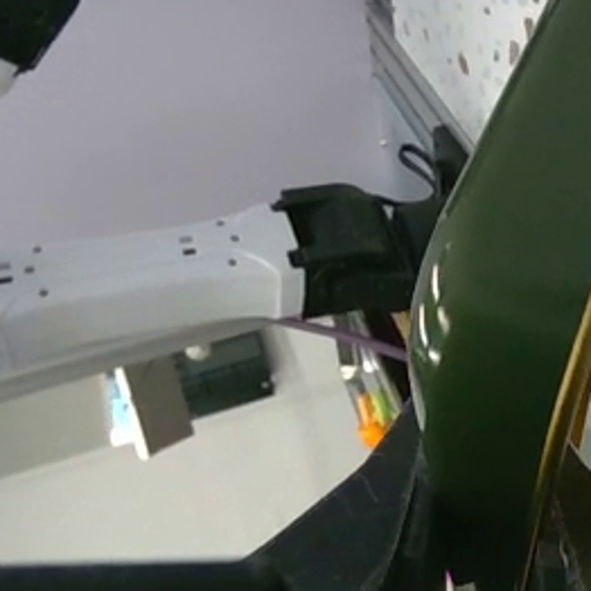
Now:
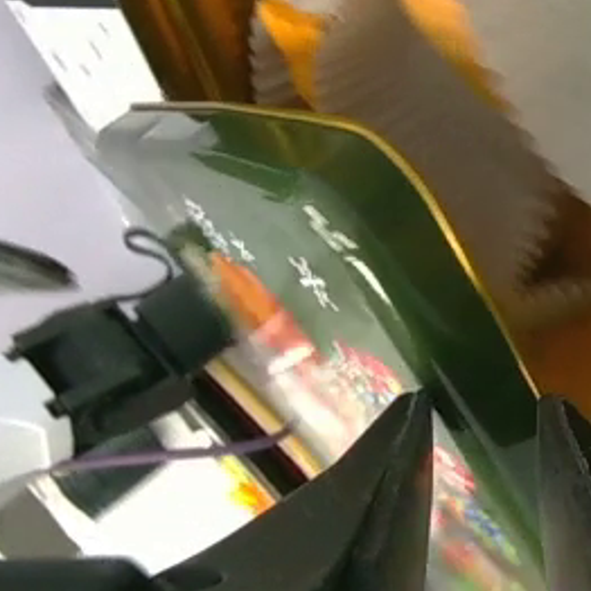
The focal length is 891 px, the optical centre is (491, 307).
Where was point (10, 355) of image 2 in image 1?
[274, 206]
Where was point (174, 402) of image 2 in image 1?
[396, 301]
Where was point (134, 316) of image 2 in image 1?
[390, 215]
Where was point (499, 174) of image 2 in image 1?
out of view
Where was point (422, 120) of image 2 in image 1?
out of view
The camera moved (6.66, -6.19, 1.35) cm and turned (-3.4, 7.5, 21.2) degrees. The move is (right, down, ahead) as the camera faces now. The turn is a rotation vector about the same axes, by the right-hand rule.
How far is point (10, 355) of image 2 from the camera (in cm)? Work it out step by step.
Match in image 1: (274, 206)
Lens distortion: too large to triangulate
Depth ≈ 53.8 cm
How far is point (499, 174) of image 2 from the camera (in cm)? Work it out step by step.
Match in image 1: out of view, so can't triangulate
Depth ≈ 19.1 cm
